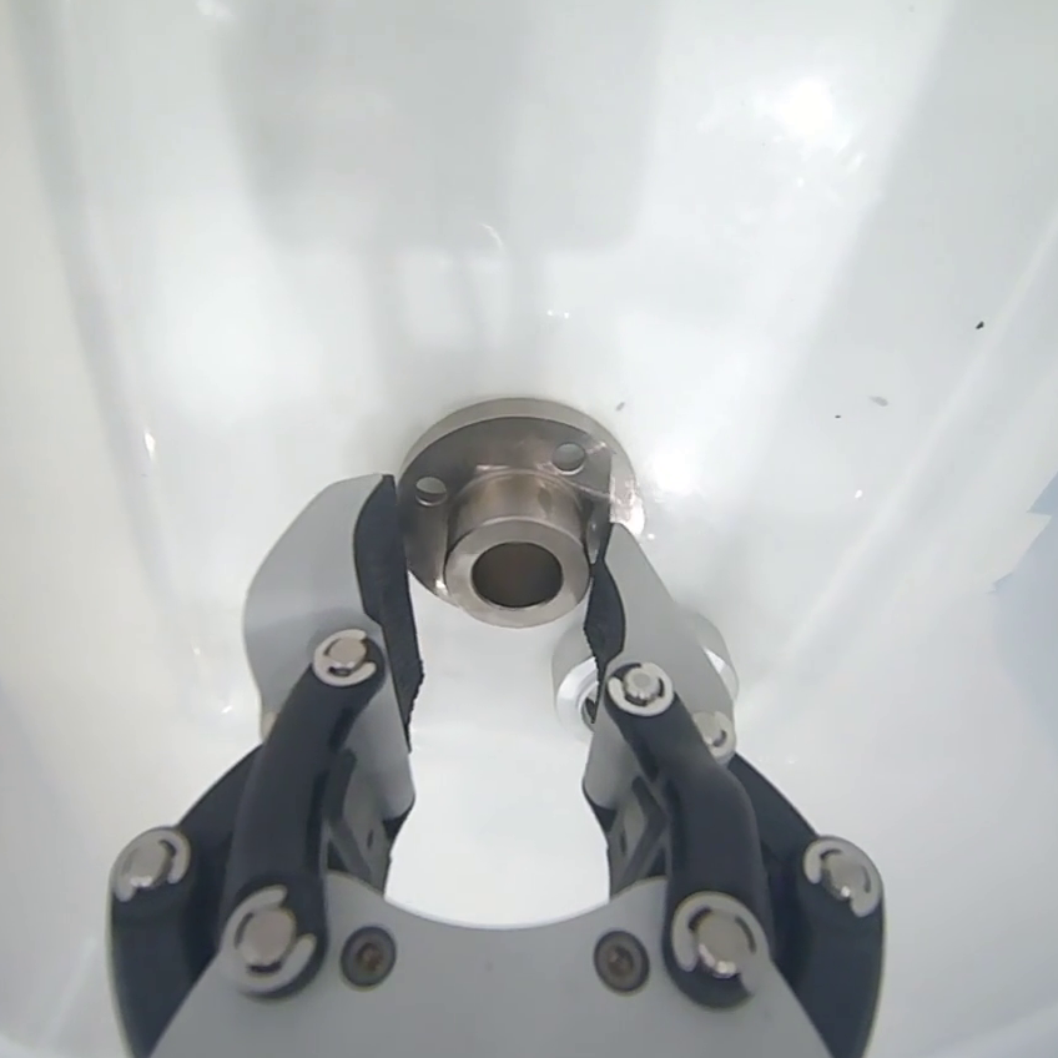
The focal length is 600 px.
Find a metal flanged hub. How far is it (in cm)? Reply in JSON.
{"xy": [515, 550], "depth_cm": 12.3}
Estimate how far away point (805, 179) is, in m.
0.098
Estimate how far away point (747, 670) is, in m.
0.175
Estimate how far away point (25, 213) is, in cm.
10.4
